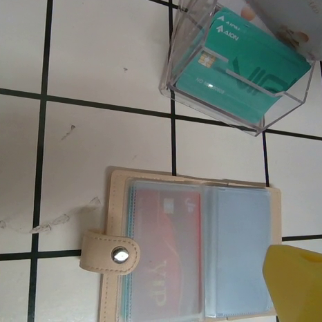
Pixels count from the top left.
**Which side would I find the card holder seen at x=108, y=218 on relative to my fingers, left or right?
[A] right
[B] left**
B

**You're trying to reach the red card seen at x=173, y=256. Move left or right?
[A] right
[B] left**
A

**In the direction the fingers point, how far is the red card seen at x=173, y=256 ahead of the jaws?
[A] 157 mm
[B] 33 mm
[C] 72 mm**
C

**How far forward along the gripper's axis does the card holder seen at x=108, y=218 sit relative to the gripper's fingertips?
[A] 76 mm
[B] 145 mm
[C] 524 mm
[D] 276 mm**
A

